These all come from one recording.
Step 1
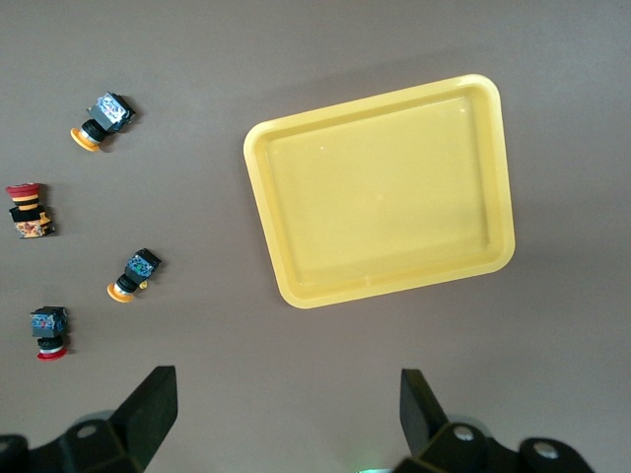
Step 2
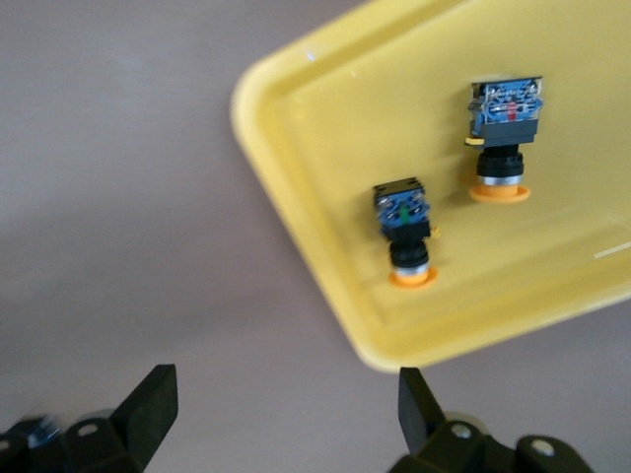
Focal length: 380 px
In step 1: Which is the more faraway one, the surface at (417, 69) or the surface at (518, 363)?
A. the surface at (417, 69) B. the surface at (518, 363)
B
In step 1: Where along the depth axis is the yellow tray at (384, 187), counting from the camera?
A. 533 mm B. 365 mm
A
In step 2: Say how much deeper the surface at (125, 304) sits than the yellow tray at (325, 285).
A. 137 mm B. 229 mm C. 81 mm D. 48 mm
D
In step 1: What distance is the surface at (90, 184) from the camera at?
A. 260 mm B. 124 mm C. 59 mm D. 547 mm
D
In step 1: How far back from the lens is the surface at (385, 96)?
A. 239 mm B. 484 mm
B
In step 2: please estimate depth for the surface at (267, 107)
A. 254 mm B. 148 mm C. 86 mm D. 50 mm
A
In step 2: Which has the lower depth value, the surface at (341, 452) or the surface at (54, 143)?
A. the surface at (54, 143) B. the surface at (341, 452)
A
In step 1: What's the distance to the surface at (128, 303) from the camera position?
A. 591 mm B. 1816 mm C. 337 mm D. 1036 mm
A
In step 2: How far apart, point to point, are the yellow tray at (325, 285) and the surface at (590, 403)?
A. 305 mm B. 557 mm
A
